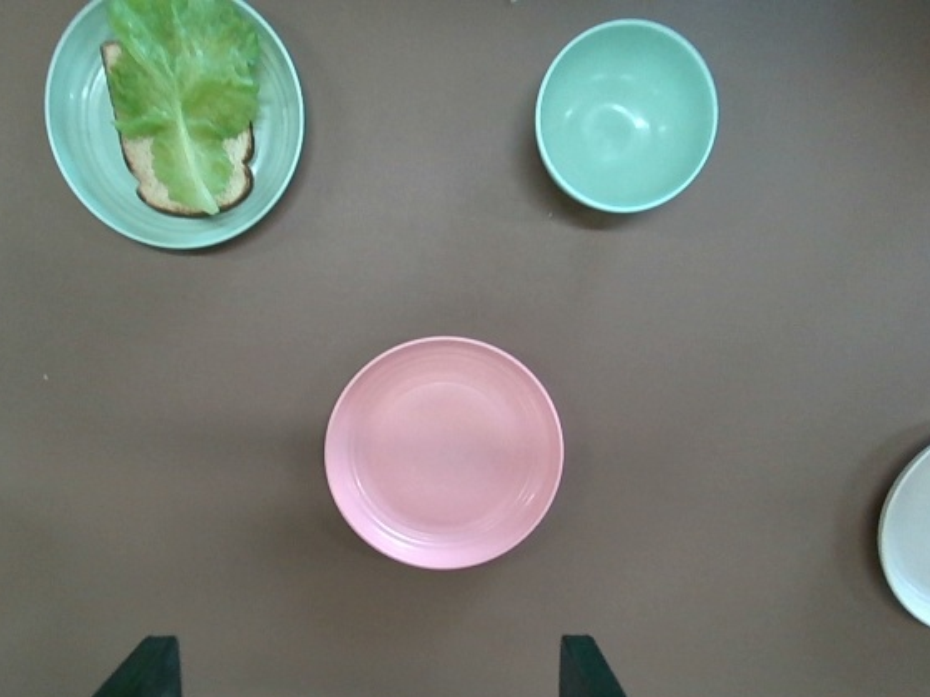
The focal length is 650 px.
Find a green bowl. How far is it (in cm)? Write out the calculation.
Position in the image: (628, 100)
Opposite edges: (536, 116), (717, 116)
Size in pixels = 717 − 536 = 181 px
Physical size ≈ 13.2 cm
Depth = focal length × physical size / size in pixels = 650 × 13.2 / 181 = 47.4 cm
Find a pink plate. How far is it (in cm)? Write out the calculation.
Position in the image: (443, 433)
Opposite edges: (325, 453), (563, 453)
Size in pixels = 563 − 325 = 238 px
Physical size ≈ 19.9 cm
Depth = focal length × physical size / size in pixels = 650 × 19.9 / 238 = 54.3 cm
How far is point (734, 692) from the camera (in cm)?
59.4
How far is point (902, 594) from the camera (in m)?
0.557
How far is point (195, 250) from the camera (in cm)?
53.3
